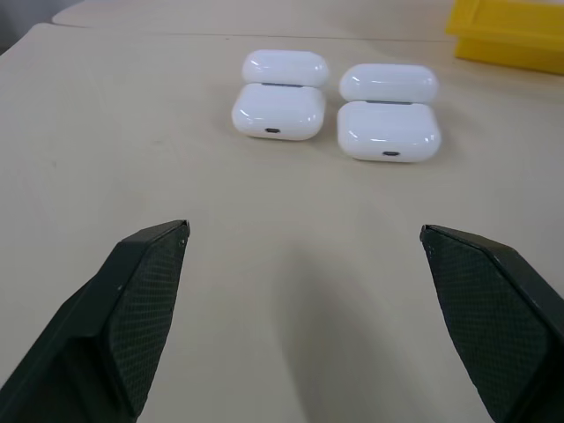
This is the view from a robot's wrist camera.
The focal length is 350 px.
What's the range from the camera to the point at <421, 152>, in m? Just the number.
0.173

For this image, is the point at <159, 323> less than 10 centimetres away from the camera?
Yep

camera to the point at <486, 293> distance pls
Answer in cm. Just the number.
7.1

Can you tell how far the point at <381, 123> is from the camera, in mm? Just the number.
175

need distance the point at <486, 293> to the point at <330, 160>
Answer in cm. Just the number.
13.3

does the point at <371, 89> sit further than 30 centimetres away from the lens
Nope

